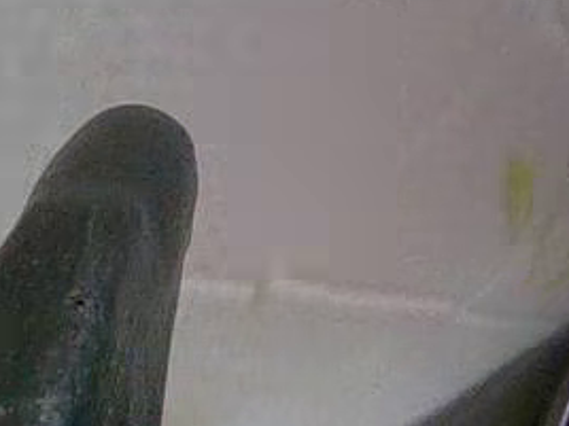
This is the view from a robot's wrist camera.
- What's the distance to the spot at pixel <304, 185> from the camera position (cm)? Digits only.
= 20.5
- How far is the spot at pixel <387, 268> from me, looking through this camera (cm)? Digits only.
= 25.9
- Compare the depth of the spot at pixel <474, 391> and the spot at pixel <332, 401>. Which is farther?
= spot at pixel <474, 391>
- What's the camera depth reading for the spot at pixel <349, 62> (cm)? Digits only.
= 17.7
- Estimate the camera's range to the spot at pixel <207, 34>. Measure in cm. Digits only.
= 15.4
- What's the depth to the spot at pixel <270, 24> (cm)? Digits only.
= 15.9
